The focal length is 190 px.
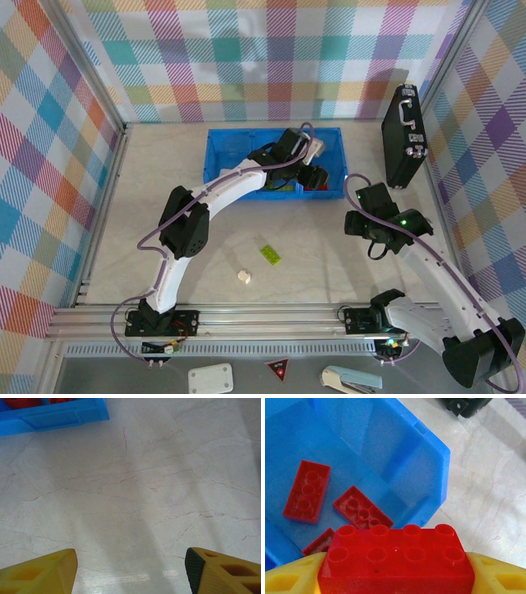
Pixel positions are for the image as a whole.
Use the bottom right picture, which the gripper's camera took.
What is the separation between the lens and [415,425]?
0.159 m

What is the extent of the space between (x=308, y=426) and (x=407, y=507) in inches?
6.58

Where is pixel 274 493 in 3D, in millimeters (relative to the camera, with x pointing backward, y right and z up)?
(-214, -135, 3)

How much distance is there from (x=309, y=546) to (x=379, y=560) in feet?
0.377

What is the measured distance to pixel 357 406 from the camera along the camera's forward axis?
0.187 metres

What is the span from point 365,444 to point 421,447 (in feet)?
0.274

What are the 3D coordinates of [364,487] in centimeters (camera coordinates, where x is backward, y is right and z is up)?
(-24.5, -4.0, 1.0)

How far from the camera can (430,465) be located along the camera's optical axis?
17.5 cm

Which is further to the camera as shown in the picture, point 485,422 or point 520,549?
point 485,422

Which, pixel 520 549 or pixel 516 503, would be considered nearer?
pixel 520 549

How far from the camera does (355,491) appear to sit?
217 mm

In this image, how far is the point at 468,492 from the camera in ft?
0.961

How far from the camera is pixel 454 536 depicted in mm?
94

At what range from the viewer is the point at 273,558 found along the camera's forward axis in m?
0.104

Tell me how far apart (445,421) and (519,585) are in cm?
30.2

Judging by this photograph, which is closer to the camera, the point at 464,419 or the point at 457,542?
the point at 457,542

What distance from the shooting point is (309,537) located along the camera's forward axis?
0.209m
